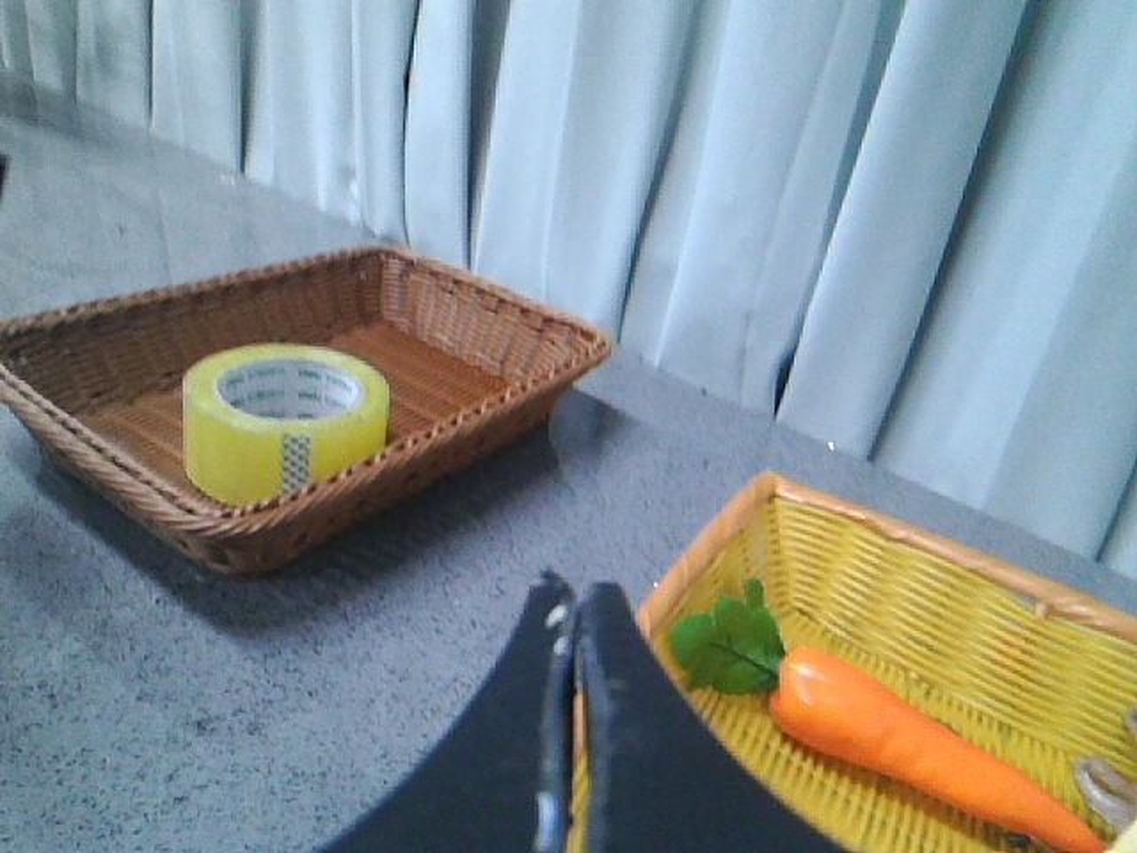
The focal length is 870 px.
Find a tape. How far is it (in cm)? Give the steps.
Position in the image: (274, 445)
Edges: (183, 423), (386, 423)
Apparent size = 386 − 183 = 203 px
Physical size ≈ 10.4 cm
Depth = focal length × physical size ÷ apparent size = 870 × 10.4 ÷ 203 = 44.6 cm
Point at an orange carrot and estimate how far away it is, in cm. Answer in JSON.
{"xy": [830, 706], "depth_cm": 38.0}
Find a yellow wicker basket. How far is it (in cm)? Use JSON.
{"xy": [1001, 649], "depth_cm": 43.8}
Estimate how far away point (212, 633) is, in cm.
40.7
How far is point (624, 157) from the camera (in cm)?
72.3
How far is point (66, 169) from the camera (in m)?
0.948
